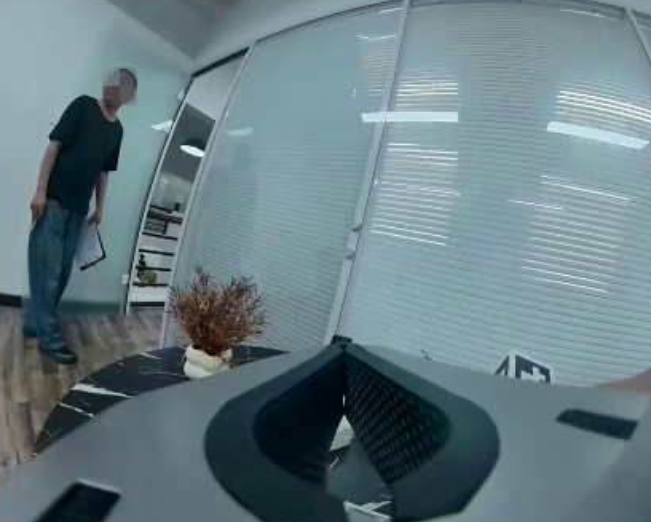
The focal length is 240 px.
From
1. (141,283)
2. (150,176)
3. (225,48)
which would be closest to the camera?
(225,48)

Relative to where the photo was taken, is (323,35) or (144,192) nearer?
(323,35)

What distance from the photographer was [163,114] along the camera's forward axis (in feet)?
5.512

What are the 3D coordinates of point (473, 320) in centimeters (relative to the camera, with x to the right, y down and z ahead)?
(41.7, 17.8, 61.9)

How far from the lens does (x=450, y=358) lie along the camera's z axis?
64.1 centimetres

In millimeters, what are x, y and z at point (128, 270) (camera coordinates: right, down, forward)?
(-1788, 130, 1891)

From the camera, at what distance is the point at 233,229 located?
1128 millimetres

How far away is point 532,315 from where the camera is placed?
538 mm

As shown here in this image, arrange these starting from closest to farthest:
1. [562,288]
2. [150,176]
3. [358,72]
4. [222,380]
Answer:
[222,380]
[562,288]
[358,72]
[150,176]

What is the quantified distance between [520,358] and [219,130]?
5.462 ft

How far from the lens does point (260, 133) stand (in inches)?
43.40

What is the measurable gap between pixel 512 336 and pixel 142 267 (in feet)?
9.556

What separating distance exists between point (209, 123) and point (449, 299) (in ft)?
8.595

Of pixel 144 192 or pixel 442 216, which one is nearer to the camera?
pixel 442 216

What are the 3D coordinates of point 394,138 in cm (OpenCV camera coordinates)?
(24.3, -43.2, 76.0)

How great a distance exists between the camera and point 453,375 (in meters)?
0.078

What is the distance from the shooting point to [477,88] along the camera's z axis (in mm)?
617

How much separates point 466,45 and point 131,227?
2.609 m

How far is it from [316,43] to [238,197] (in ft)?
3.040

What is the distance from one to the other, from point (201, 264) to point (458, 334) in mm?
1221

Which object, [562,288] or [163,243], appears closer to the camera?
[562,288]

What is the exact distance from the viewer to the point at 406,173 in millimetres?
738

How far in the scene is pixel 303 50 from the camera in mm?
1025
